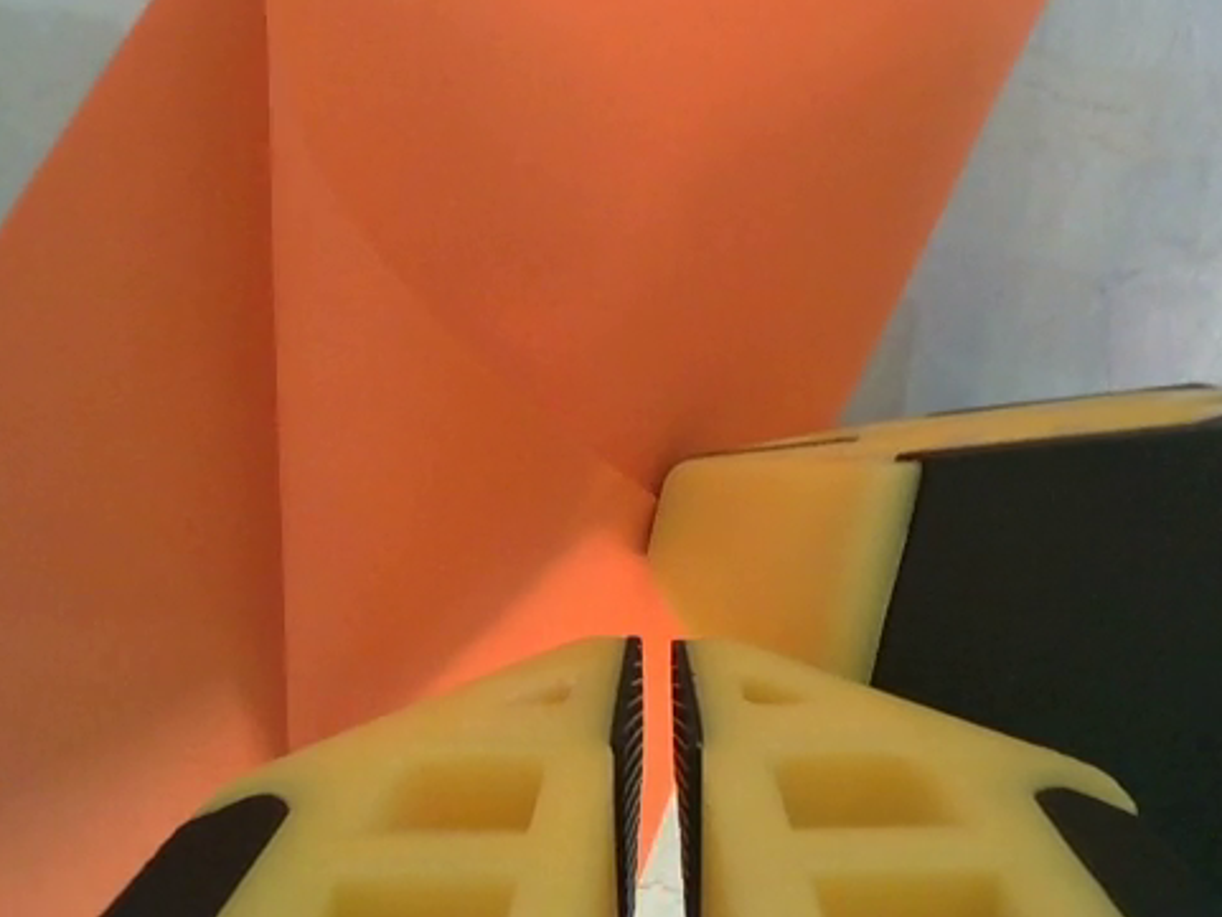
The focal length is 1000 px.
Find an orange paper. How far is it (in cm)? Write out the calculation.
Pixel: (514, 168)
Edges: (82, 111), (651, 494)
Size in pixels = sqrt((651 - 82)**2 + (494 - 111)**2) = 686 px
Physical size ~ 7.2 cm
Distance from the camera = focal length * physical size / size in pixels = 1000 * 7.2 / 686 = 10.5 cm
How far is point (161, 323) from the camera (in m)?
0.09
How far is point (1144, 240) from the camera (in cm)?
17.7
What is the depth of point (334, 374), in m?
0.10
